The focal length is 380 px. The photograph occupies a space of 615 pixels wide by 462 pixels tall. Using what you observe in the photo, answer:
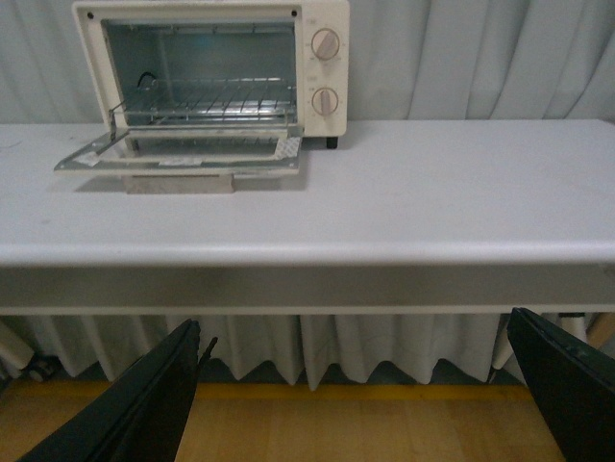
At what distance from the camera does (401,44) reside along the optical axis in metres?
0.64

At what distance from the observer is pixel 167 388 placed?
80 millimetres

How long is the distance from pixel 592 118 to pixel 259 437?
997 mm

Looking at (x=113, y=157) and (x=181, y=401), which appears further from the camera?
(x=113, y=157)

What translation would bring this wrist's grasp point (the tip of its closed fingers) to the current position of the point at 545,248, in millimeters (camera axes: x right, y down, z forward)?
(231, -9, 281)

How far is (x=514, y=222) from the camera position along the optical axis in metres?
0.42

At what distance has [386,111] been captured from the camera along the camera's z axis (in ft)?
2.27

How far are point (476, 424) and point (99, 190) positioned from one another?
980 mm

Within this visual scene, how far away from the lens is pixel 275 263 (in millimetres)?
370

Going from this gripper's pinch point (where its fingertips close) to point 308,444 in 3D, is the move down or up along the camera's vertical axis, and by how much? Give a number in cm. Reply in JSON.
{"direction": "down", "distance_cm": 47.9}

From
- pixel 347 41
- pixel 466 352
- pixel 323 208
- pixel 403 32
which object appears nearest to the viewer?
pixel 323 208

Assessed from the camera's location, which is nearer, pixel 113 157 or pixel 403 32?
pixel 113 157

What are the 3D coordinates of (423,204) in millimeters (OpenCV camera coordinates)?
(138, -37, 459)

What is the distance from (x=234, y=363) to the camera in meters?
0.96

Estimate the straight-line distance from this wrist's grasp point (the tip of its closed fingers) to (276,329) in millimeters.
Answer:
831

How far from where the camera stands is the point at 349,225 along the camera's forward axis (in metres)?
0.41

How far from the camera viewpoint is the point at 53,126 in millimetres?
759

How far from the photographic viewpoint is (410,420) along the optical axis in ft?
3.14

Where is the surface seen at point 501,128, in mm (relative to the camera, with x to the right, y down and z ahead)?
(371, -206, 732)

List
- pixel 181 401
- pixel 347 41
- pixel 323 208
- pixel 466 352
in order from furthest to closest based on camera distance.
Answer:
pixel 466 352 > pixel 347 41 > pixel 323 208 > pixel 181 401

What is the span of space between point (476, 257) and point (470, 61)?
45.3 cm

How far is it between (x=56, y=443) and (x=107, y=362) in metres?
1.01

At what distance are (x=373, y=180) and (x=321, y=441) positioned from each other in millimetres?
709

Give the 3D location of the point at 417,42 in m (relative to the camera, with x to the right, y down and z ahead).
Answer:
(0.186, -0.328, 0.647)

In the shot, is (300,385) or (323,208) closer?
(323,208)

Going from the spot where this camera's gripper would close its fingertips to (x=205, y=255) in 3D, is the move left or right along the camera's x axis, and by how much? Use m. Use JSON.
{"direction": "left", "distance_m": 0.109}

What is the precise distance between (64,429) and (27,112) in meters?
0.85
